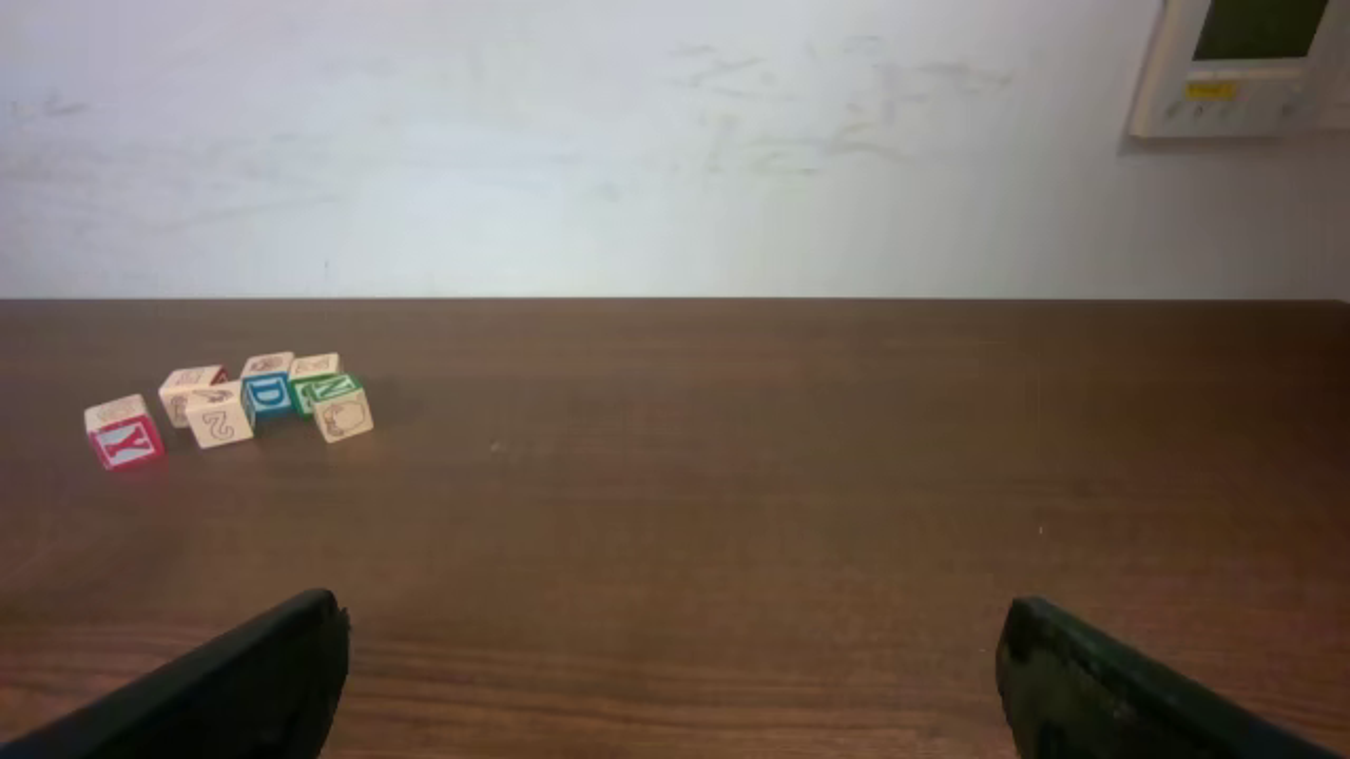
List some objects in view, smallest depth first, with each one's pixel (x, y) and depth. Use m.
- wooden letter block: [123, 433]; 0.412 m
- wooden letter block: [220, 414]; 0.429 m
- wooden letter block: [340, 405]; 0.434 m
- wooden letter block: [178, 386]; 0.443 m
- wooden letter block: [264, 378]; 0.457 m
- wooden letter block: [304, 372]; 0.458 m
- white wall thermostat: [1213, 68]; 0.493 m

